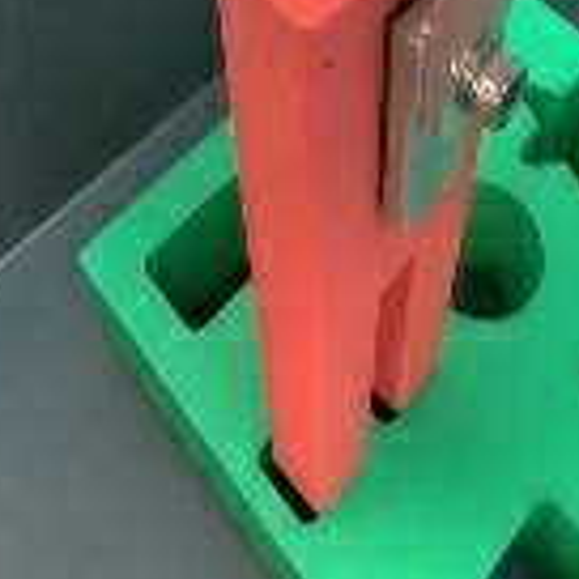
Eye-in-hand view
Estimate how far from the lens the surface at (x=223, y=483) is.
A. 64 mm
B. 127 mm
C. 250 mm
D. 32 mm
C.
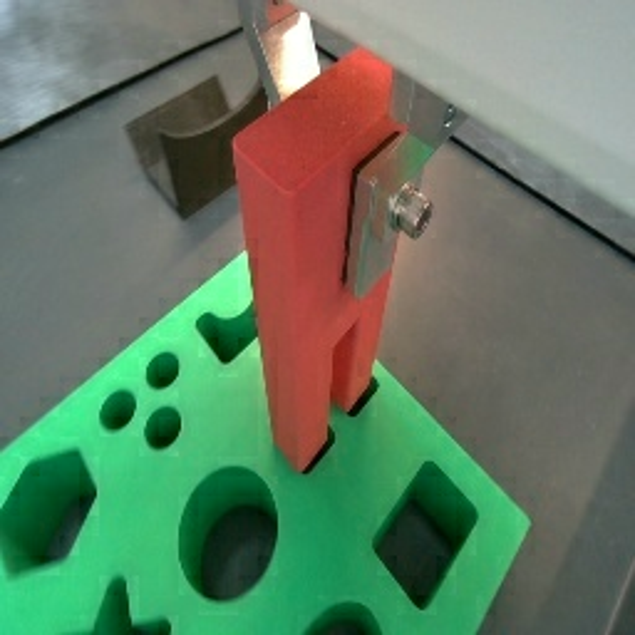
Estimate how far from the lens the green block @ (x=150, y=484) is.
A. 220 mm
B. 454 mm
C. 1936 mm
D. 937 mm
A.
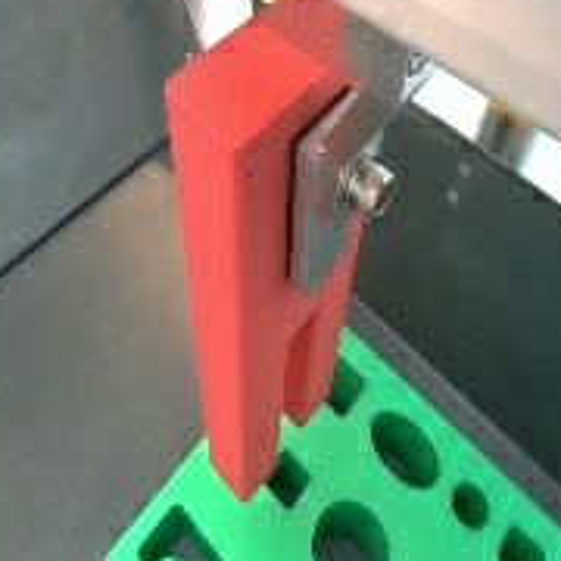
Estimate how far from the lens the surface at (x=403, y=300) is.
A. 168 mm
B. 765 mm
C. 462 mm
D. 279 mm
C.
